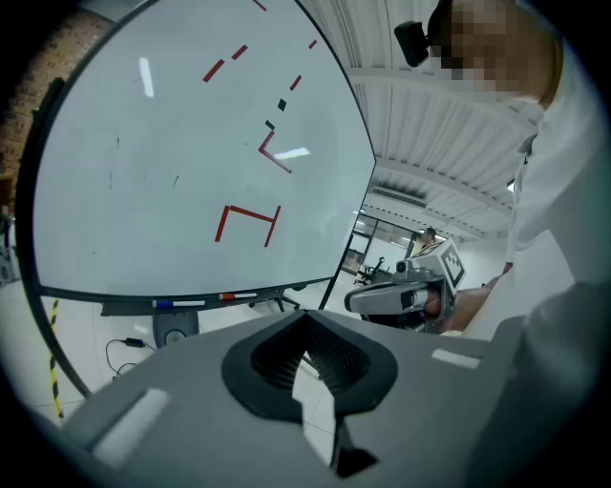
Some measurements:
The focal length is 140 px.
Input: The surface at (197,266) and the surface at (353,132): which of them is farther from the lens?
Output: The surface at (353,132) is the farther one.
Input: closest to cam between the surface at (353,247) and the surface at (193,223)?
Output: Should be the surface at (193,223).
Input: From the camera, how far is the surface at (198,214) in centimeters?
Output: It's roughly 23.5 centimeters from the lens.
Input: Could you check if the surface at (225,236) is closer to the camera than 20 centimeters? Return a boolean.
Output: False
Input: Compute the depth of the surface at (201,254) in camera coordinates. (Unit: centimeters)
Output: Maybe 26.3 centimeters.
Input: Give an estimate of the distance between the surface at (193,223) and the surface at (225,236). (Unit: centimeters)
Output: Straight line: 7.7 centimeters.
